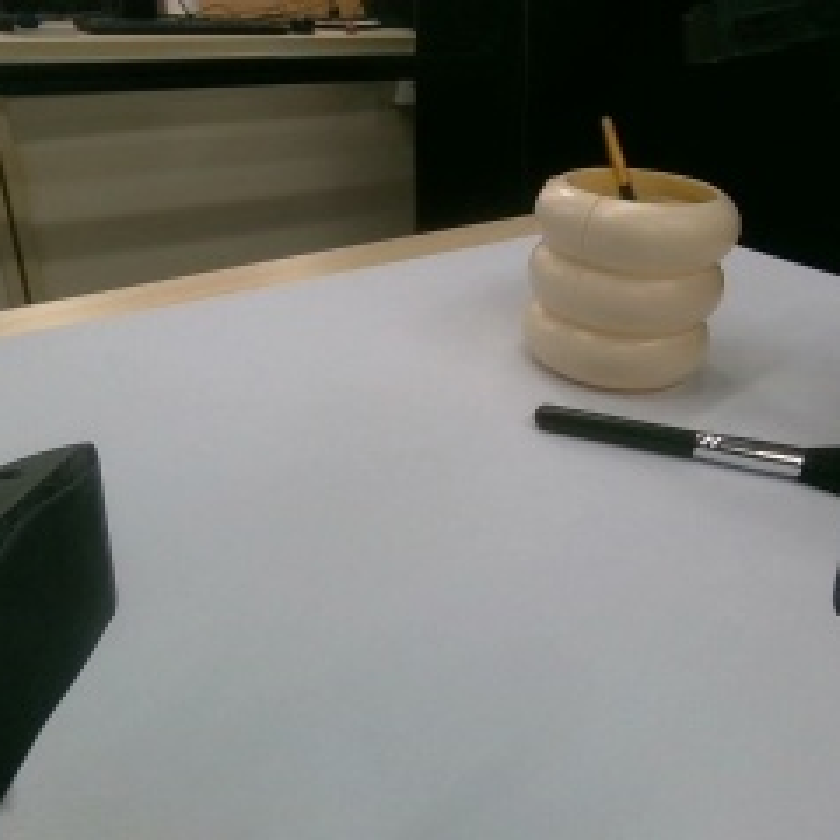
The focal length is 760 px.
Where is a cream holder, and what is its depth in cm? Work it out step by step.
Location: (624, 260)
Edge pixels: (529, 268), (723, 291)
Size in the image = sqrt((723 - 529)**2 + (291 - 268)**2) = 195 px
Real size ~ 9.9 cm
Distance from the camera = focal length * real size / size in the image = 760 * 9.9 / 195 = 38.6 cm
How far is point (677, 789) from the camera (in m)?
0.202
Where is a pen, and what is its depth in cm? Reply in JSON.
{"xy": [824, 463], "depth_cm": 32.8}
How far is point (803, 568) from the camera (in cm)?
28.4
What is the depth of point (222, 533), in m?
0.287
